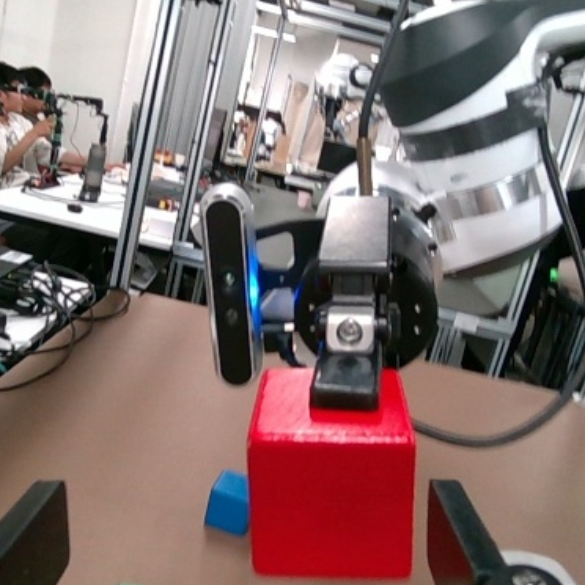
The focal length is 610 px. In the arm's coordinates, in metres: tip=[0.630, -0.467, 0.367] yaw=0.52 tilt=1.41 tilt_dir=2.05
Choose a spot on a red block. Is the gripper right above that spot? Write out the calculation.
Red block: at (331, 472)
Where the gripper would land: below the picture
Error right in the picture ≈ 0.031 m
Error up in the picture ≈ 0.048 m
Picture right, in the arm's axes = (cos(yaw), sin(yaw)) = (cos(0.52), sin(0.52)) = (0.868, 0.497)
Picture up, in the arm's axes = (-sin(yaw), cos(yaw)) = (-0.497, 0.868)
Move = error right · picture right + error up · picture up = 0.031 · (0.868, 0.497) + 0.048 · (-0.497, 0.868) = (0.003, 0.057) m
Goal = tip + move = (0.630, -0.467) + (0.003, 0.057) = (0.633, -0.410) m
Length of the move = √(0.003² + 0.057²) = 0.057 m
Lined up (within 0.02 m)? 0.057 ≥ 0.02, so no
